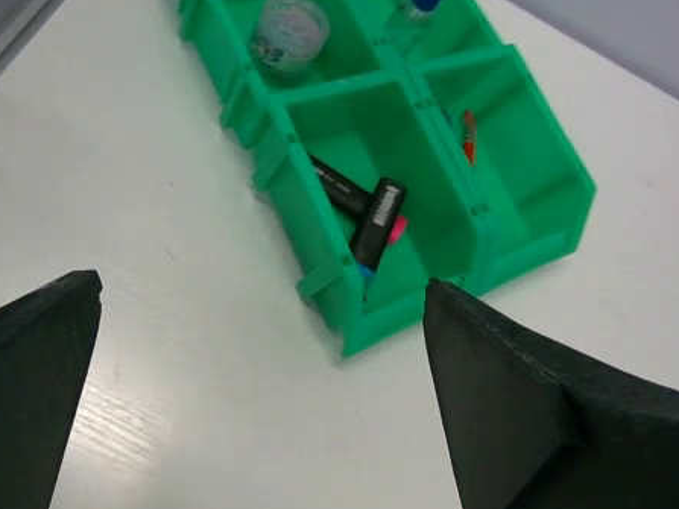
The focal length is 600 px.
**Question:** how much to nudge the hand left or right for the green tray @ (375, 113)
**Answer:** 7.8 cm to the right

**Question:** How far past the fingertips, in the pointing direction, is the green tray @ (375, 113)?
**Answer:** approx. 28.8 cm

